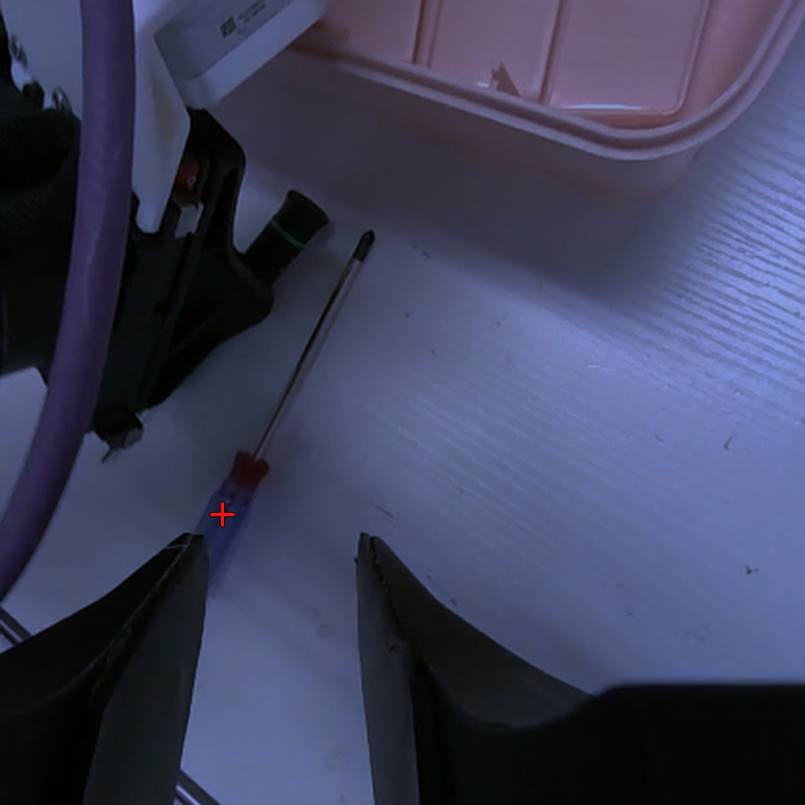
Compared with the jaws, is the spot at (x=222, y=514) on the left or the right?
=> left
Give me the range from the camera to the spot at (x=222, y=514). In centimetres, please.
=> 30
